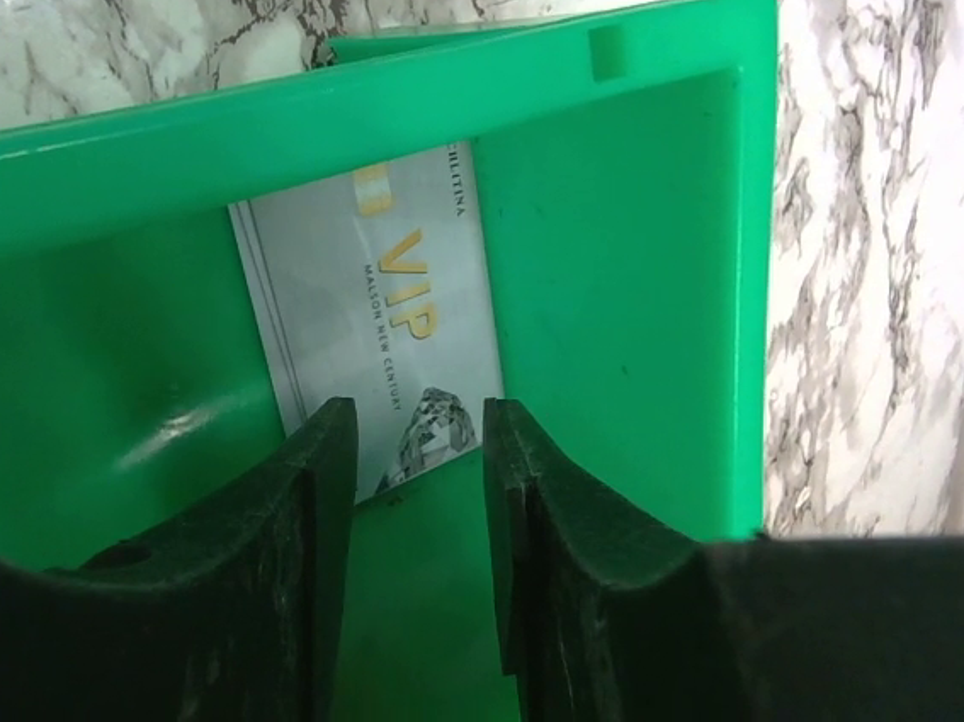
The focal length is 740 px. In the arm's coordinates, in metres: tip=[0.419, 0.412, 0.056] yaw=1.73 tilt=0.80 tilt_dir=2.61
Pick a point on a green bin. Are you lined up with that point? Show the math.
Green bin: pixel (2, 394)
Going straight down, the gripper lands at: (354, 367)
Offset right in the picture ≈ -0.071 m
Offset up in the picture ≈ 0.008 m (as if seen from straight overhead; perspective puts the point's pixel below the landing spot)
Picture right, in the arm's axes = (cos(yaw), sin(yaw)) = (cos(1.73), sin(1.73)) = (-0.159, 0.987)
Picture up, in the arm's axes = (-sin(yaw), cos(yaw)) = (-0.987, -0.159)
Move = offset right × picture right + offset up × picture up = -0.071 × (-0.159, 0.987) + 0.008 × (-0.987, -0.159) = (0.003, -0.071) m
Goal = tip + move = (0.419, 0.412) + (0.003, -0.071) = (0.422, 0.341) m
Distance to move = √(0.003² + (-0.071)²) = 0.071 m
Lined up (within 0.02 m)? 0.071 ≥ 0.02, so no
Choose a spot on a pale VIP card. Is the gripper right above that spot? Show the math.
Pale VIP card: pixel (362, 247)
Going straight down, the gripper lands at: (354, 367)
Offset right in the picture ≈ 0.003 m
Offset up in the picture ≈ 0.029 m
Picture right, in the arm's axes = (cos(yaw), sin(yaw)) = (cos(1.73), sin(1.73)) = (-0.159, 0.987)
Picture up, in the arm's axes = (-sin(yaw), cos(yaw)) = (-0.987, -0.159)
Move = offset right × picture right + offset up × picture up = 0.003 × (-0.159, 0.987) + 0.029 × (-0.987, -0.159) = (-0.029, -0.002) m
Goal = tip + move = (0.419, 0.412) + (-0.029, -0.002) = (0.390, 0.410) m
Distance to move = √((-0.029)² + (-0.002)²) = 0.029 m
Lined up (within 0.02 m)? 0.029 ≥ 0.02, so no
